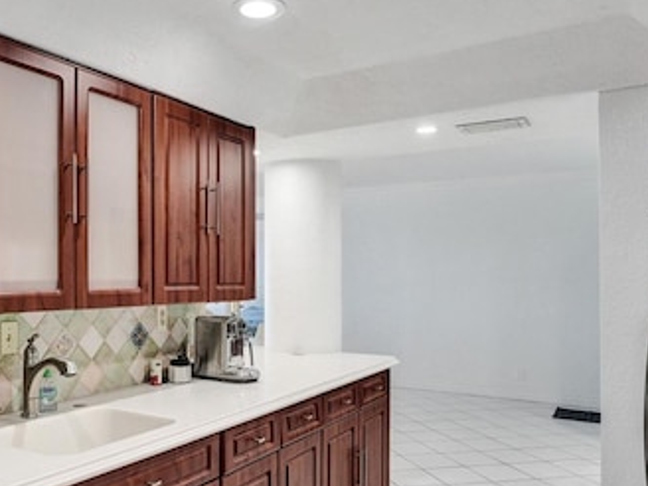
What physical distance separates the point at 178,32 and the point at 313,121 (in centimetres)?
116

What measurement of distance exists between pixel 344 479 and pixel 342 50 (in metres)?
2.02

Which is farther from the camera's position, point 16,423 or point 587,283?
point 587,283

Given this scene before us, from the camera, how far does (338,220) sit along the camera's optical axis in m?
4.42

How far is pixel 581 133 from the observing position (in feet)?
13.9

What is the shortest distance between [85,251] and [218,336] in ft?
3.09

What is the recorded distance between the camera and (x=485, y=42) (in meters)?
2.74

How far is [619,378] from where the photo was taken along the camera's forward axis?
2.74 meters

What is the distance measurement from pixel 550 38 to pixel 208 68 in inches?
51.8

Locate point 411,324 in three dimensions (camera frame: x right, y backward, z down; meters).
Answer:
(0.98, -7.69, 0.98)

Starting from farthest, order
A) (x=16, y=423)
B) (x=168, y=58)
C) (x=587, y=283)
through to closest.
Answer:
(x=587, y=283), (x=168, y=58), (x=16, y=423)

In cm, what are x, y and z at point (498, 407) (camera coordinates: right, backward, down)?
(171, -672, 169)

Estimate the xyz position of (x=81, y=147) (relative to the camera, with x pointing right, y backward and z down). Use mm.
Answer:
(-845, -2094, -337)

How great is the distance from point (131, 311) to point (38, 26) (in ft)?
4.31

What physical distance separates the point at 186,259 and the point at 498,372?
210 inches

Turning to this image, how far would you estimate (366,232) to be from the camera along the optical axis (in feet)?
26.1

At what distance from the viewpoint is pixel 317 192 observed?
430cm

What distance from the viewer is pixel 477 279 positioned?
7.36 m

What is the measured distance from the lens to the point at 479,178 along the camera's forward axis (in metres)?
7.34

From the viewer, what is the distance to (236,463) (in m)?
2.25

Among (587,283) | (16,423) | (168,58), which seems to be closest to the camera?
(16,423)

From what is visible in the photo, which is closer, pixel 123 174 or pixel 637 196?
pixel 123 174

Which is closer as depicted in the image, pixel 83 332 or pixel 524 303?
pixel 83 332
